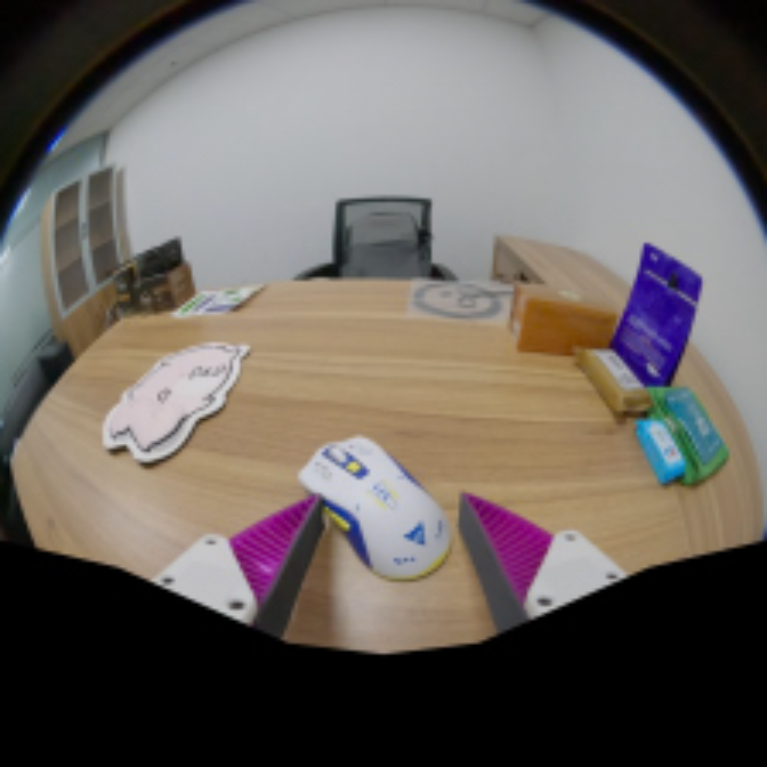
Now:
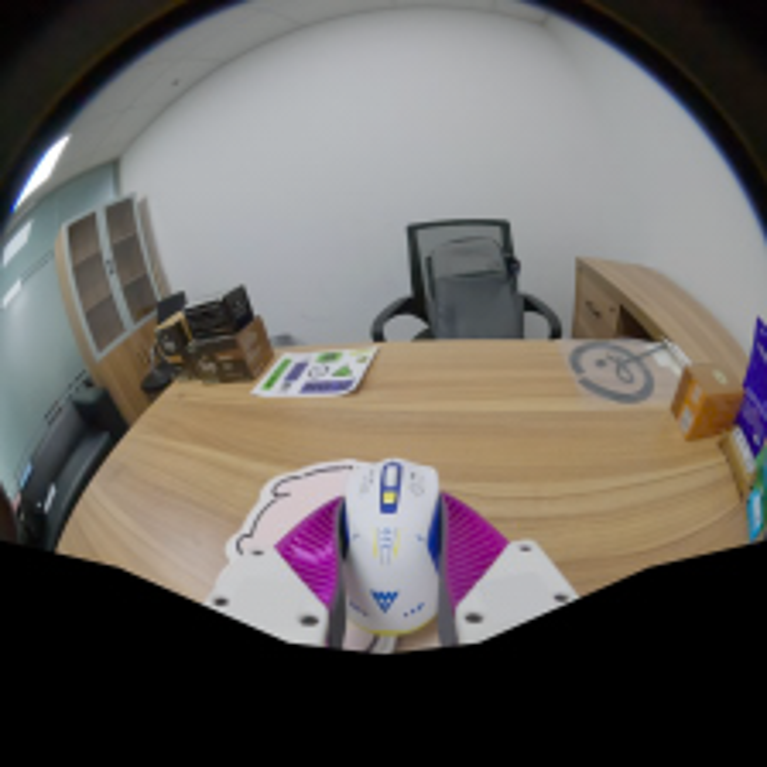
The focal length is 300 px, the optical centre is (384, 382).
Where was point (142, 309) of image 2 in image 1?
[105, 272]
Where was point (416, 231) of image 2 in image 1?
[344, 206]
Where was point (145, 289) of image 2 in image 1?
[110, 252]
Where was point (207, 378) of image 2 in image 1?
[144, 311]
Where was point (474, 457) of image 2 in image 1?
[294, 340]
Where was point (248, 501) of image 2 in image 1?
[146, 371]
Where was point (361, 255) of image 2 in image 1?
[300, 227]
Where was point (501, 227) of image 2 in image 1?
[423, 205]
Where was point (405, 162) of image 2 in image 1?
[350, 145]
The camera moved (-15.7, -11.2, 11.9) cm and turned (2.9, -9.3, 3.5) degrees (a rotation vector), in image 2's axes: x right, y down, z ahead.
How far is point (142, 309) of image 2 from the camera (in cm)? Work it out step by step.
Match in image 1: (105, 272)
Lens distortion: too large to triangulate
Depth by eye: about 170.1 cm
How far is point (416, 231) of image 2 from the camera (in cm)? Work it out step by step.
Match in image 1: (344, 206)
Lens distortion: too large to triangulate
Depth by eye: about 109.4 cm
